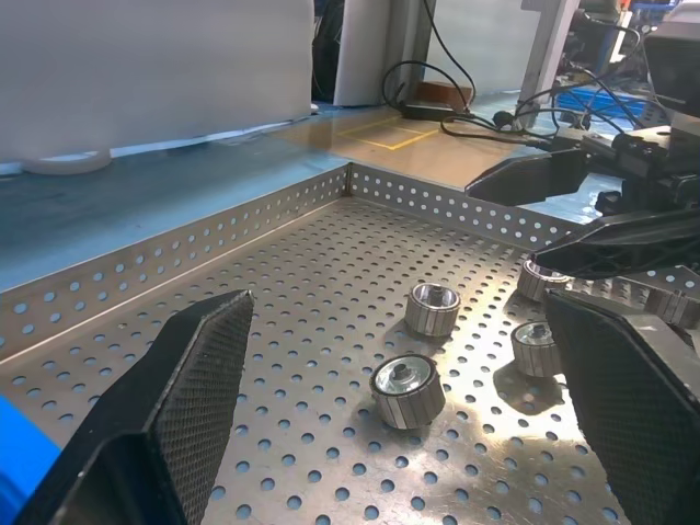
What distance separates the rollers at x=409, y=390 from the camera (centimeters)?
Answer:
20.9cm
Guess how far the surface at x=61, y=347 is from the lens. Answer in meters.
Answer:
0.251m
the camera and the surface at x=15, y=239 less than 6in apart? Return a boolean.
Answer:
false
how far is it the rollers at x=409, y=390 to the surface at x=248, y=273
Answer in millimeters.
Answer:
177mm
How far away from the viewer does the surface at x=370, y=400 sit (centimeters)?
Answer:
23.4cm
